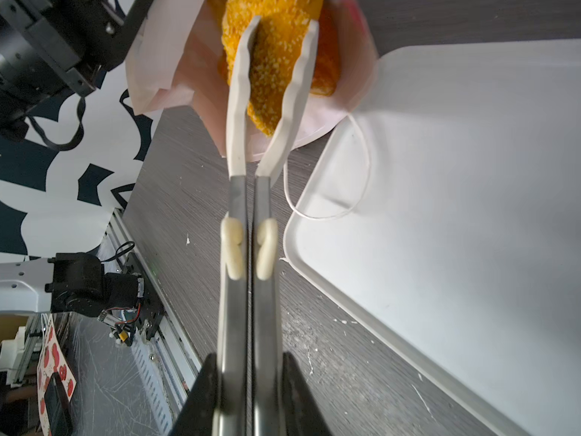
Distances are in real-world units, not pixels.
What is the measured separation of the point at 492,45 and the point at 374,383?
260 mm

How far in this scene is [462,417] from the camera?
7.27 inches

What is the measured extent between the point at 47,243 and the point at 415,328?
798 millimetres

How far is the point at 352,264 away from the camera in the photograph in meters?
0.244

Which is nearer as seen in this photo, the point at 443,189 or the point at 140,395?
the point at 443,189

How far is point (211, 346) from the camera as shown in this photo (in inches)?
12.72

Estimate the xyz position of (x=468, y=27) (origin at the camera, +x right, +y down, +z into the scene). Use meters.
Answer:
(0.145, -0.149, 0.241)

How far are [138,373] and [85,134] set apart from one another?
527mm

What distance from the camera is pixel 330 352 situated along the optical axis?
0.239m

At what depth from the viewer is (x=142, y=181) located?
0.577m

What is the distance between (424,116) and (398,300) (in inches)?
5.81

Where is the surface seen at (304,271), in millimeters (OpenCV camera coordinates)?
(11, 52, 261)

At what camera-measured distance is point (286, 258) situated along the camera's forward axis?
0.290m

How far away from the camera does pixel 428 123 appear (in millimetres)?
236

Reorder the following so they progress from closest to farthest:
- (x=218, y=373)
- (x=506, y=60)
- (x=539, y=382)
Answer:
1. (x=218, y=373)
2. (x=539, y=382)
3. (x=506, y=60)

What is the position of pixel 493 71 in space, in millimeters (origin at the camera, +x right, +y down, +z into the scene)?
(149, -103, 220)

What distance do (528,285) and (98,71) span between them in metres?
0.337

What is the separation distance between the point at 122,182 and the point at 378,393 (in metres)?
0.724

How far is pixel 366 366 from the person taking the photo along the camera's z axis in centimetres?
22.1

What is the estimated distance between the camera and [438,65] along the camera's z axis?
0.241 metres

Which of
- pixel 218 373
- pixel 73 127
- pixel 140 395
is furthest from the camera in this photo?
pixel 73 127

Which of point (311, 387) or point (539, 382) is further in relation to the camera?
point (311, 387)

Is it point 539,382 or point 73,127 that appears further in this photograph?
point 73,127
